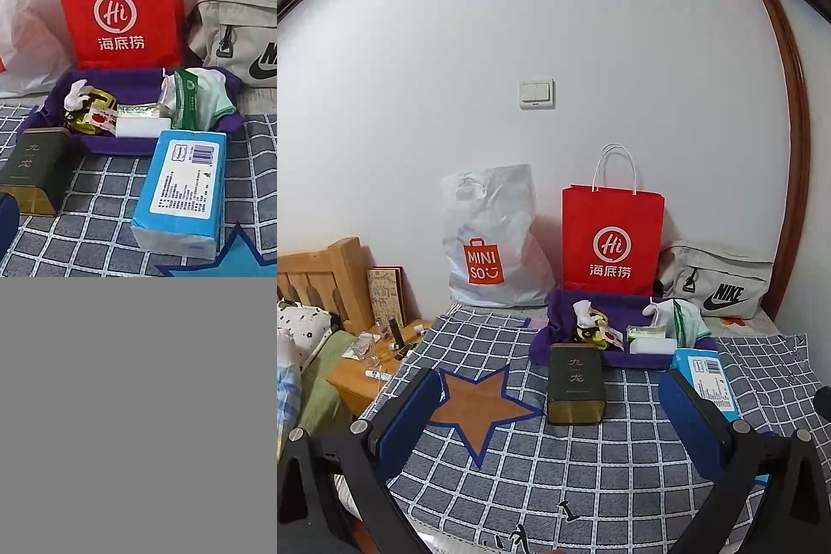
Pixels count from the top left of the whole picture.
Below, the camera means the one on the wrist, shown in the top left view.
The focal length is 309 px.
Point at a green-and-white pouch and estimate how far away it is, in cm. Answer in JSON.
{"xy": [189, 99], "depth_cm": 47.9}
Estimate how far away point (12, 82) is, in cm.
61.1
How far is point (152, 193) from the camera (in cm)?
33.2
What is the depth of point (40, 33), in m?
0.604
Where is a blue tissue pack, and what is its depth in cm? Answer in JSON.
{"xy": [185, 192], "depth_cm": 32.5}
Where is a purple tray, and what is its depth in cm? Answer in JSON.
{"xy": [135, 87], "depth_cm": 61.8}
